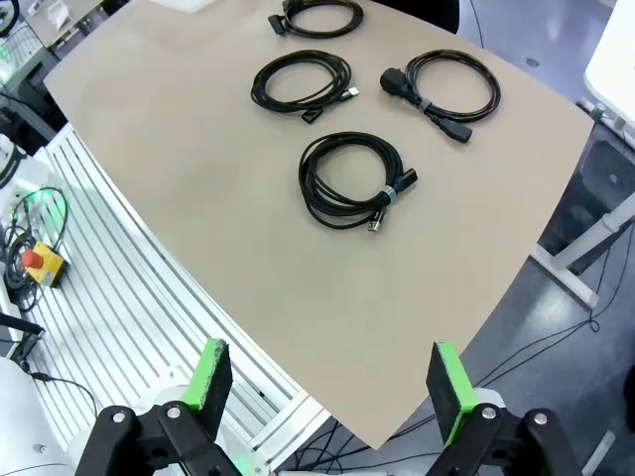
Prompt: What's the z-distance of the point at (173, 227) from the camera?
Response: The camera is 48.5 cm from the point at (173, 227).

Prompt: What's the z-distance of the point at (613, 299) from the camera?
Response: The camera is 111.3 cm from the point at (613, 299).

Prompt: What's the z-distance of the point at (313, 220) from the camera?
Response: The camera is 45.5 cm from the point at (313, 220).

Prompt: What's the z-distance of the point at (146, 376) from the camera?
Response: The camera is 56.4 cm from the point at (146, 376).

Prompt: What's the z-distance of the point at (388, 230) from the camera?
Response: The camera is 43.6 cm from the point at (388, 230).

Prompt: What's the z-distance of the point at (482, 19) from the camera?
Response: The camera is 169.7 cm from the point at (482, 19).

